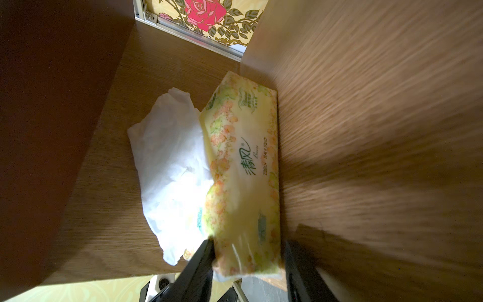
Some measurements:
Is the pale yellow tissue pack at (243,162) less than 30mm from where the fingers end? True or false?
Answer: false
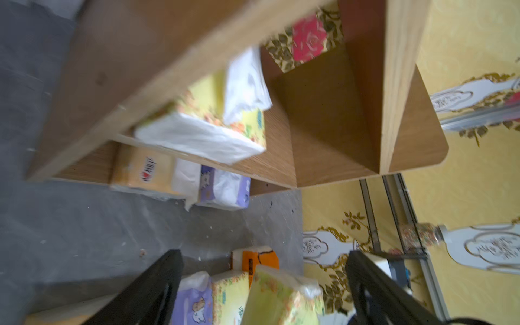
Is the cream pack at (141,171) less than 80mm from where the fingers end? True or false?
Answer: false
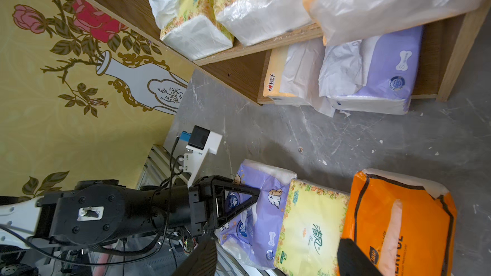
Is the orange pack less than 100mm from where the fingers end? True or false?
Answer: false
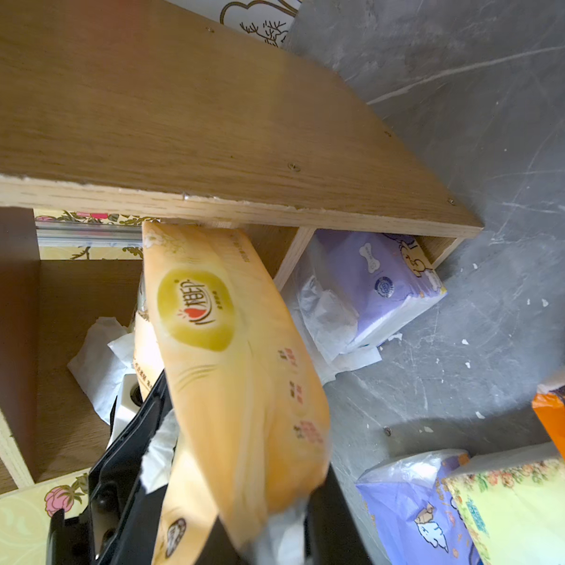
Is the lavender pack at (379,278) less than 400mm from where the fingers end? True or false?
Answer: true
